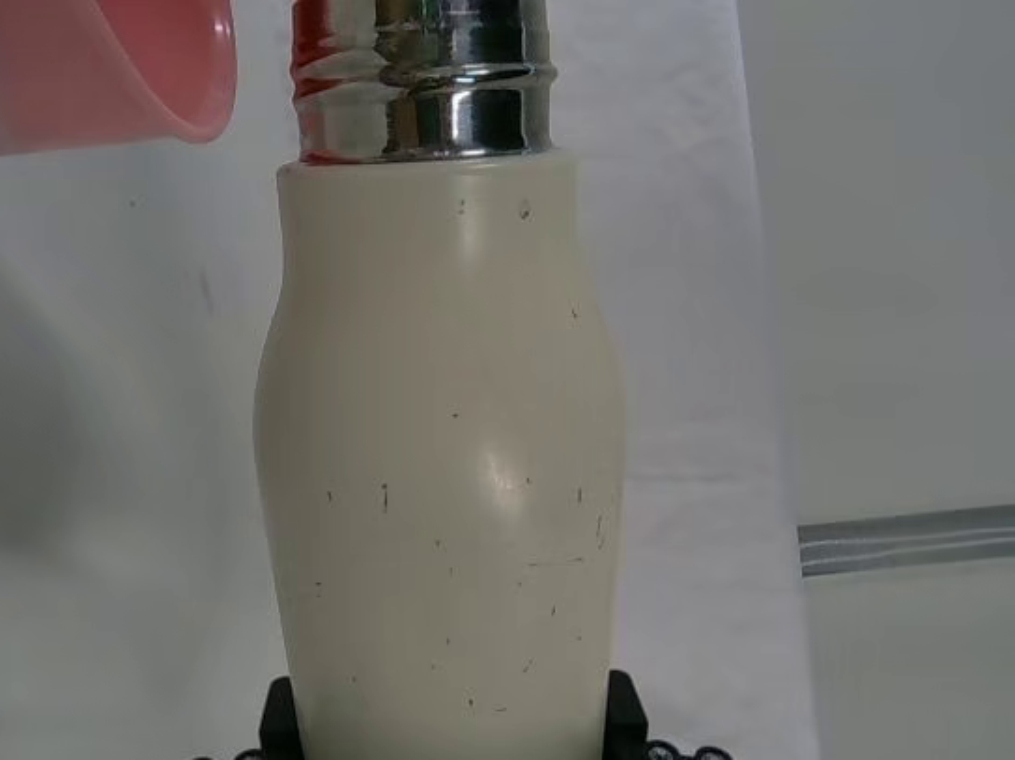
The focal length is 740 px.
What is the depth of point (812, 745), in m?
0.523
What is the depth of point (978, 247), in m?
0.655
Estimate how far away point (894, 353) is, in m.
0.680
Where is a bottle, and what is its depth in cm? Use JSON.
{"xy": [440, 437], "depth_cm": 11.1}
